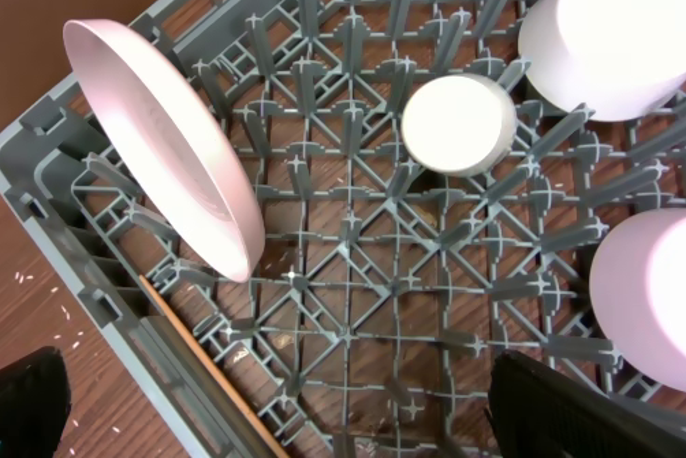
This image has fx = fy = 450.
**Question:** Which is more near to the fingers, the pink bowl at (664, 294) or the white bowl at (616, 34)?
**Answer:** The pink bowl.

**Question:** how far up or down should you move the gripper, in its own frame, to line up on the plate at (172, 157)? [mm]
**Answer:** Down by 28 mm.

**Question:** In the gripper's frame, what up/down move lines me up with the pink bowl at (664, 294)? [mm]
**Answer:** Down by 78 mm.

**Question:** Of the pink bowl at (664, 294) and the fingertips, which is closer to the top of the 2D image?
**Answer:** The pink bowl at (664, 294).

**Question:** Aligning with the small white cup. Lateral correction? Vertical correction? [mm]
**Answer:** Right by 108 mm / up by 9 mm.

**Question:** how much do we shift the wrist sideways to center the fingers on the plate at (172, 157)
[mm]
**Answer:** Left by 77 mm.

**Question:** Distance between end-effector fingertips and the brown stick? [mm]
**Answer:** 268 mm.

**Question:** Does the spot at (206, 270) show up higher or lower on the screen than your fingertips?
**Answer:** Higher.

